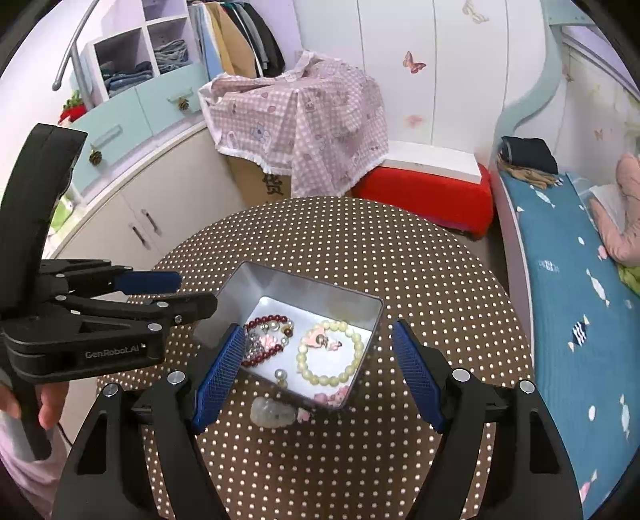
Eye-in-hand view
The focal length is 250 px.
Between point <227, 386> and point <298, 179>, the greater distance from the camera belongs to point <298, 179>.
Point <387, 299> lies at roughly 27cm from the camera.
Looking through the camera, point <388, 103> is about 115cm away.
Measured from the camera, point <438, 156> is 111cm away.
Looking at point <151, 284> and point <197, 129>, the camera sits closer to point <151, 284>.
